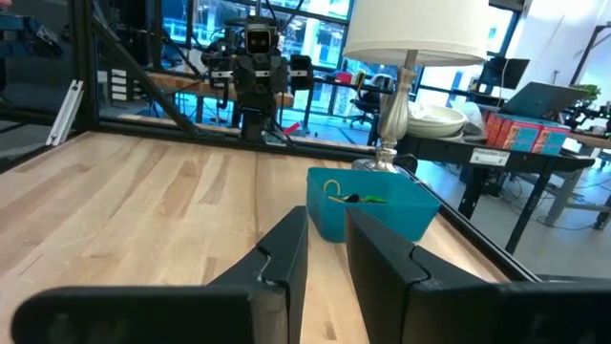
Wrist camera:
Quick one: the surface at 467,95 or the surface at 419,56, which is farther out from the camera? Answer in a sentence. Depth comparison of the surface at 419,56 and the surface at 467,95: the farther is the surface at 467,95.
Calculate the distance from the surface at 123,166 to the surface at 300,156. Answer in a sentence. From the surface at 123,166 to the surface at 300,156 it is 38.3 centimetres.
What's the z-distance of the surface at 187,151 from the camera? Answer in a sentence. The surface at 187,151 lies at roughly 67.5 centimetres from the camera.
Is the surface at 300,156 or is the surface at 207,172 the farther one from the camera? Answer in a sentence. Given the surface at 300,156 and the surface at 207,172, the farther one from the lens is the surface at 300,156.
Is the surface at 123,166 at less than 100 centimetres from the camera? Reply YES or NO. YES
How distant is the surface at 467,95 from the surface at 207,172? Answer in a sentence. The actual distance between the surface at 207,172 and the surface at 467,95 is close to 392.2 centimetres.
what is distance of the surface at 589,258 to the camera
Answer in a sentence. From where the picture was taken, the surface at 589,258 is about 230.2 centimetres away.
